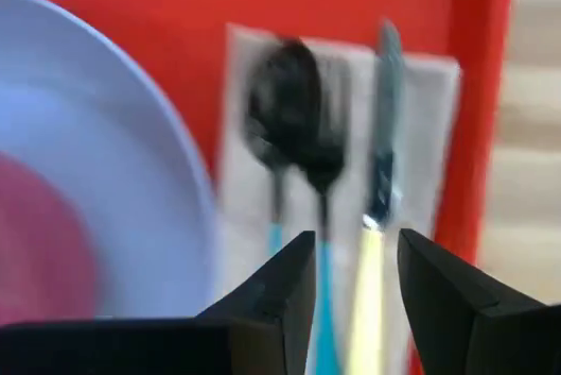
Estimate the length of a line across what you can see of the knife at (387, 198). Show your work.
Real size ≈ 1.6 cm
Edges: (369, 197), (399, 200)
Size in the image = √((399 − 369)² + (200 − 197)²) = 30 px
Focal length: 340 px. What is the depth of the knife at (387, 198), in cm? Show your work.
Depth = focal length × real size / size in the image = 340 × 1.6 / 30 = 18.1 cm
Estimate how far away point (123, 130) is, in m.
0.19
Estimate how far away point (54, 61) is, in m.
0.18
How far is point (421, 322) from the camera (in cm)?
8.3
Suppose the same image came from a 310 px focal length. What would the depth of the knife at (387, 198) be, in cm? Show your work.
Depth = focal length × real size / size in the image = 310 × 1.6 / 30 = 16.5 cm
